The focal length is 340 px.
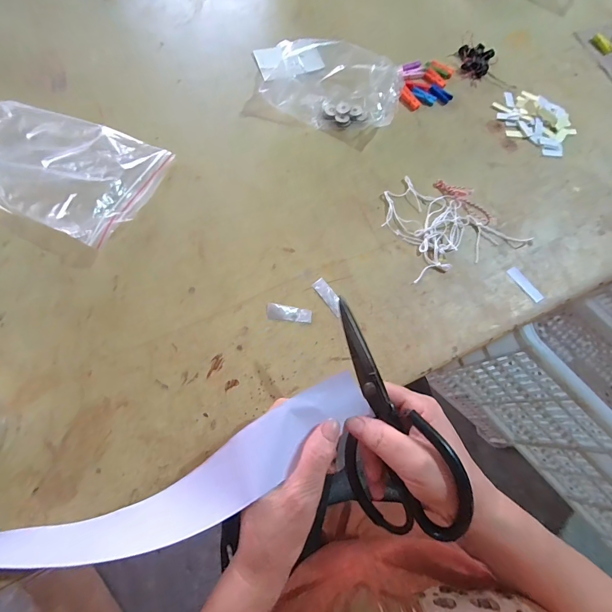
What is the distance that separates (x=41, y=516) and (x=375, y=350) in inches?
13.20

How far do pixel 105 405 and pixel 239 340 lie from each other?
13.8 cm

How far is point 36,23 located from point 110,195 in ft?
1.212

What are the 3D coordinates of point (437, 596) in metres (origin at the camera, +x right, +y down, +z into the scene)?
(0.103, 0.227, 0.266)

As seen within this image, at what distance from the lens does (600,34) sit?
1.739 feet

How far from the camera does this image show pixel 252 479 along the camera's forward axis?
0.246 m

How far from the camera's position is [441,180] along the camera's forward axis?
42.9 centimetres

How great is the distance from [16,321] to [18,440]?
0.117 m

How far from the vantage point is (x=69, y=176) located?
1.188 feet

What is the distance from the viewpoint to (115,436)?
316 millimetres

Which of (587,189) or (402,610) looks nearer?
(402,610)

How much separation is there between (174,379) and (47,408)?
0.117 m

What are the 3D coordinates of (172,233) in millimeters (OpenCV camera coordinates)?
(-150, -82, 385)

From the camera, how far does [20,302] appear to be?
0.354 meters

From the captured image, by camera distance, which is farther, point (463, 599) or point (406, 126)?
point (406, 126)

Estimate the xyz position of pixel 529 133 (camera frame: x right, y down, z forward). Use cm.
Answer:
(30.5, -23.5, 46.4)

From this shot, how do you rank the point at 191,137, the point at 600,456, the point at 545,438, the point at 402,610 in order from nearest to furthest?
the point at 402,610, the point at 191,137, the point at 600,456, the point at 545,438

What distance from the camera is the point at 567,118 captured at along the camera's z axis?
470 mm

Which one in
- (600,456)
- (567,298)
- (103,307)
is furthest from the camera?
(600,456)

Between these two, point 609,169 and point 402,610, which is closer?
point 402,610

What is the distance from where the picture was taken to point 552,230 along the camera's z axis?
0.415m

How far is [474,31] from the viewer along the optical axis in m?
0.520

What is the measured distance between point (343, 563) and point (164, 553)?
0.904 m
